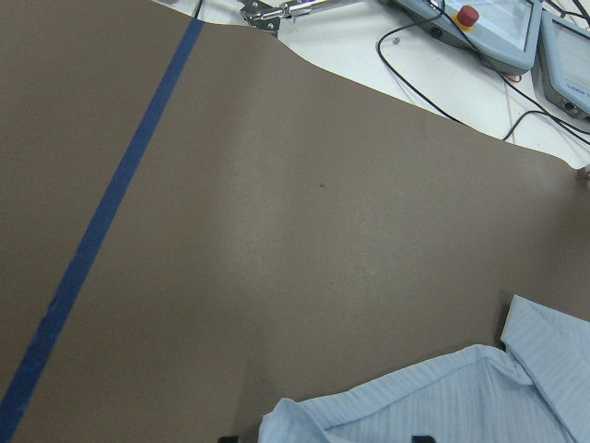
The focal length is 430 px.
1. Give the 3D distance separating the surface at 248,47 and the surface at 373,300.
21.6 cm
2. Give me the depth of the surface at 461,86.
59.9 cm
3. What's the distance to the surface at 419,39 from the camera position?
62.0 cm
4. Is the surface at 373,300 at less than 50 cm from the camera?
yep
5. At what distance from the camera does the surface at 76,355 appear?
20.0 cm
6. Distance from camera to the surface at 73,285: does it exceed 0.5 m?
nope
